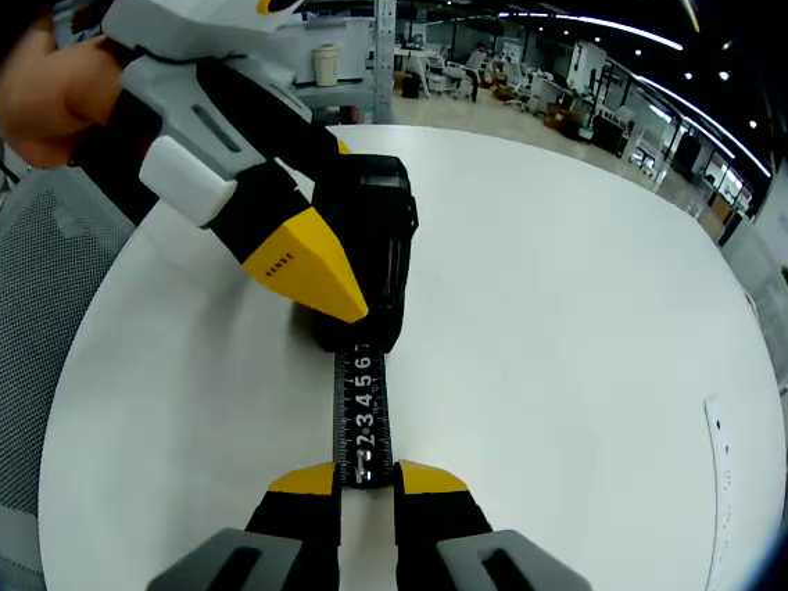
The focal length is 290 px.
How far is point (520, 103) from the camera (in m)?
3.17
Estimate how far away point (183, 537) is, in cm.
9.8
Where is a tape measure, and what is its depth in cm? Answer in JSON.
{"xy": [364, 457], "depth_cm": 11.3}
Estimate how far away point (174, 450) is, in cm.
12.4
